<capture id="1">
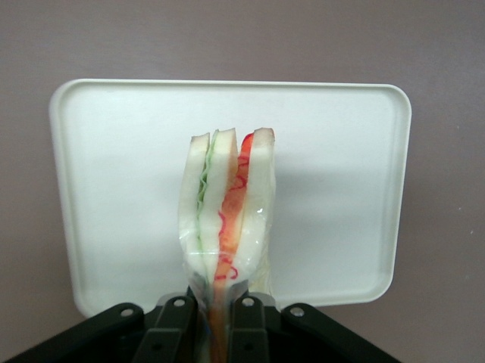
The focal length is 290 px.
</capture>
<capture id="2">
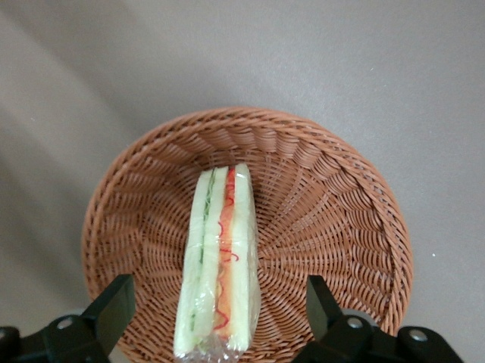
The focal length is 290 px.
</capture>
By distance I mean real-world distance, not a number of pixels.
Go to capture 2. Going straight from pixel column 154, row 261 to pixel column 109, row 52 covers 8.4 inches.
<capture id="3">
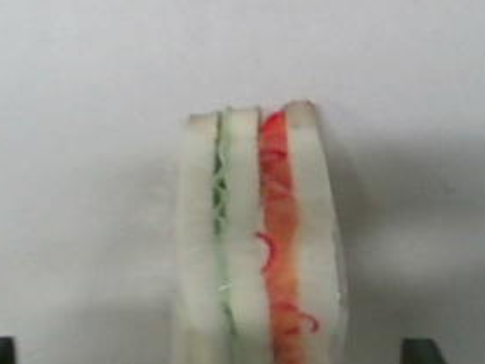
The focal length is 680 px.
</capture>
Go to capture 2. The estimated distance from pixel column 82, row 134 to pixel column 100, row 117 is 1.1 inches.
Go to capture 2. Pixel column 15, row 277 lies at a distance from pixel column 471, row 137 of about 20.0 inches.
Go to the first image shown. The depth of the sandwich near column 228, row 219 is 5.3 inches.
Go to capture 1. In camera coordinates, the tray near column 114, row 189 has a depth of 12.4 inches.
